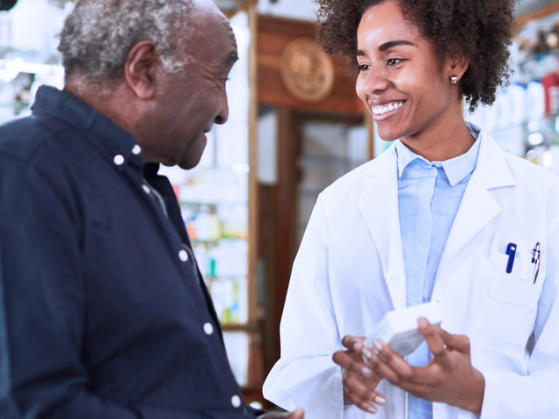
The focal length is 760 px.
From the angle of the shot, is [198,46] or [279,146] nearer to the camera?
[198,46]

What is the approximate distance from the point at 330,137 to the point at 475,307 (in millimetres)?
6104

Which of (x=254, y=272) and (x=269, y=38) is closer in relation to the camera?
(x=254, y=272)

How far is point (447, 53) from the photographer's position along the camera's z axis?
1743mm

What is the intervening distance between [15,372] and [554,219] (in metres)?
1.12

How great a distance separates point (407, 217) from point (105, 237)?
0.86m

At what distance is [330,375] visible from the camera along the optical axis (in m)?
1.54

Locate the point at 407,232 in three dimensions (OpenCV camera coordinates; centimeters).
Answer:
(28, 5, 165)

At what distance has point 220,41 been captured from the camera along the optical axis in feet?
3.93

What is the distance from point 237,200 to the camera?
5040 mm

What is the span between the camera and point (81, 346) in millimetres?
954

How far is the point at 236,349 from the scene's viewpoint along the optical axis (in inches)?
194

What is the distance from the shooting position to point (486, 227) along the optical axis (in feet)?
5.20

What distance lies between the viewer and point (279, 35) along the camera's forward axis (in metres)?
6.56

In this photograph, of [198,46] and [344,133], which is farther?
[344,133]

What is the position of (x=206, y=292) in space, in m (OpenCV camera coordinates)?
(-0.12, 0.13, 1.23)

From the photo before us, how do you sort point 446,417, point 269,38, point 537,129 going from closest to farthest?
point 446,417, point 537,129, point 269,38

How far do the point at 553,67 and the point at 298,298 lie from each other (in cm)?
354

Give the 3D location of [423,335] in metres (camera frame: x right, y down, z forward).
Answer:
(0.24, 0.21, 1.26)

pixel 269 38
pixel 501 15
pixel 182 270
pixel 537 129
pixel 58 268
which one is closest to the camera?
pixel 58 268

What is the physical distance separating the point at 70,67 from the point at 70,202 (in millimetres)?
266

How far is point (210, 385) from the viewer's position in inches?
40.9

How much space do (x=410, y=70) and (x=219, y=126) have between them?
3.66 meters
